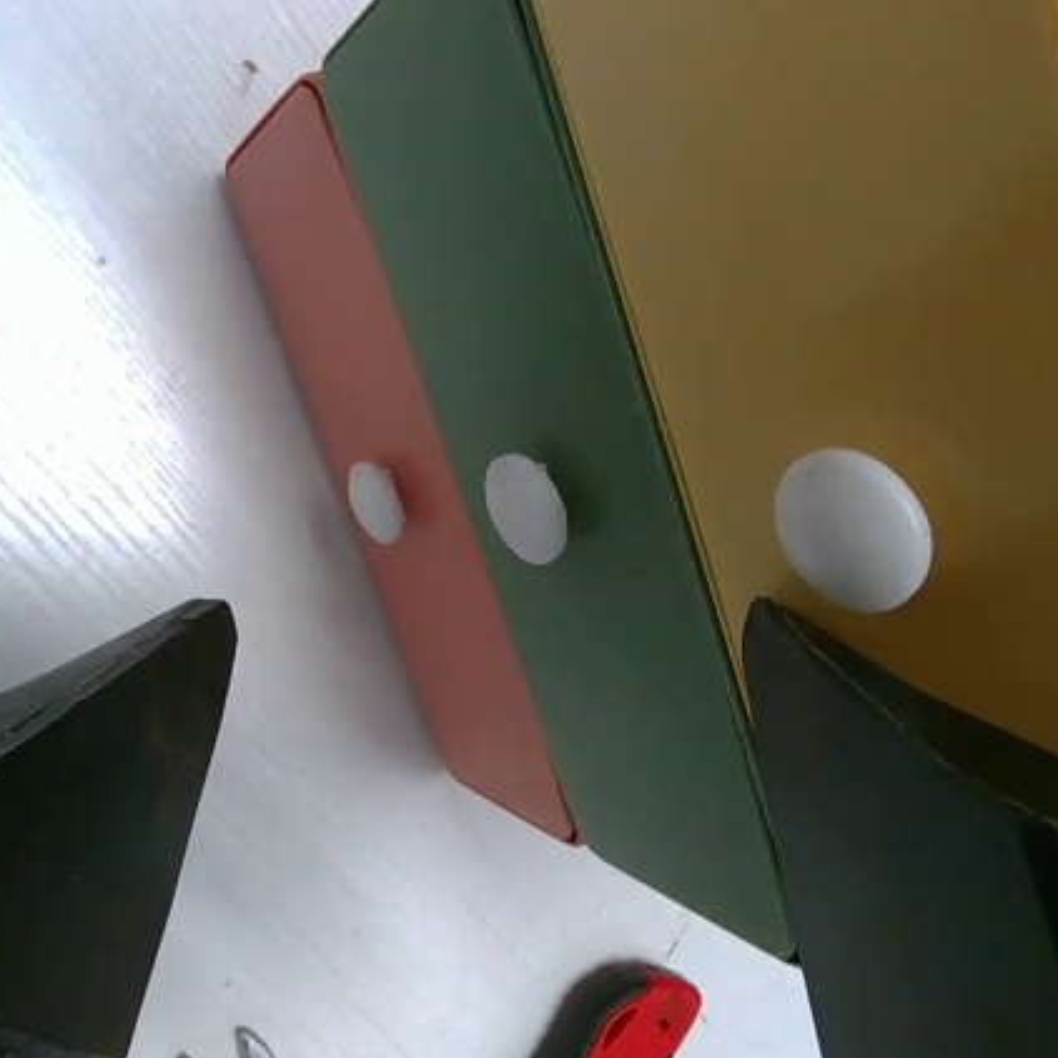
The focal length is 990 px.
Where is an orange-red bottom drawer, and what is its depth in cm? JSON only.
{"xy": [289, 189], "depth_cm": 22.5}
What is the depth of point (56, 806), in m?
0.096
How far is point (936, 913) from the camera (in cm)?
8.2
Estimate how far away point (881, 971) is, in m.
0.094
